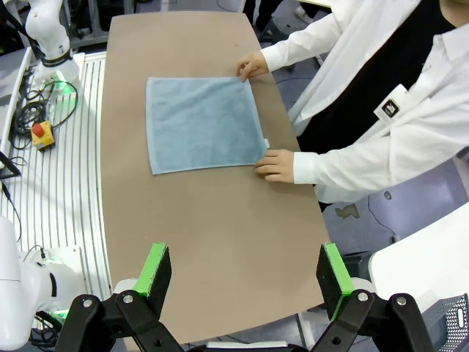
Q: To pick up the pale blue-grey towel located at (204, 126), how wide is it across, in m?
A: 0.345 m
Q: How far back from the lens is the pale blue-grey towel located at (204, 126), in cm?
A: 77.0 cm
